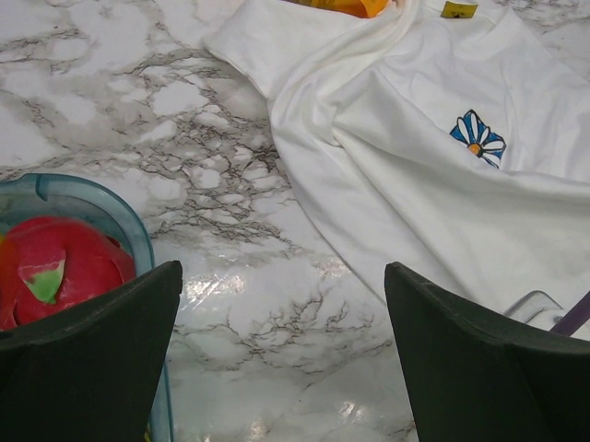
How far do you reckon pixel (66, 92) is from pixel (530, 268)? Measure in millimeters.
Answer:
536 mm
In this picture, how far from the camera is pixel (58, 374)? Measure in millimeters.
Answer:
74 mm
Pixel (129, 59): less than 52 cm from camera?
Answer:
yes
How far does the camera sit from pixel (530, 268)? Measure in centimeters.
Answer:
40.2 cm
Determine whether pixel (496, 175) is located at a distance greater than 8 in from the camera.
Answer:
yes
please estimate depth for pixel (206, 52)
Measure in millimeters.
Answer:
407 mm
